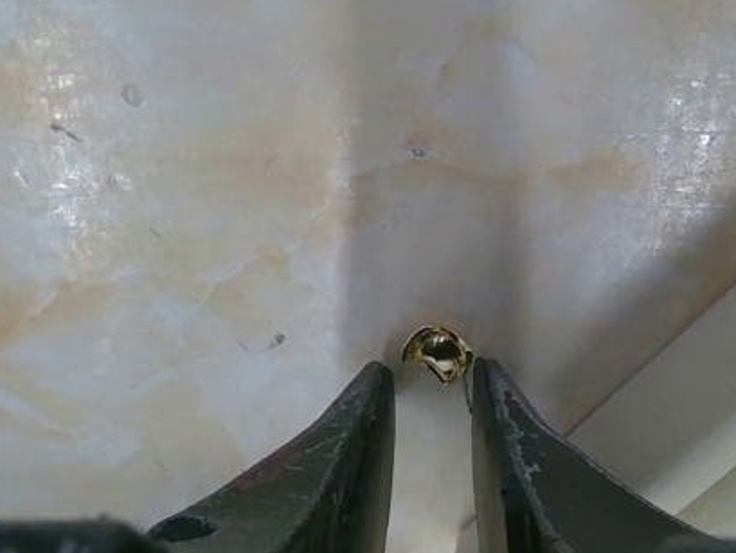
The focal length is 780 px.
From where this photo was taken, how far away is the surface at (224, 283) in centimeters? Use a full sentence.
The camera is separated from the surface at (224, 283) by 14.9 centimeters.
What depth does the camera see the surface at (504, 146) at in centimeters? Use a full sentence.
Along the camera's viewing axis, the surface at (504, 146) is 13.0 centimeters out.
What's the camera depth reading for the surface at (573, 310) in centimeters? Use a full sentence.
The surface at (573, 310) sits 14.1 centimeters from the camera.
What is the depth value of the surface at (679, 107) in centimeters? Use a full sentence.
The surface at (679, 107) lies at roughly 12.3 centimeters from the camera.
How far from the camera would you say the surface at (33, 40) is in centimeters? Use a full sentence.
The camera is separated from the surface at (33, 40) by 13.5 centimeters.
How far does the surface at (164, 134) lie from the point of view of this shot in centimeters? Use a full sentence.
The camera sees the surface at (164, 134) at a depth of 13.9 centimeters.
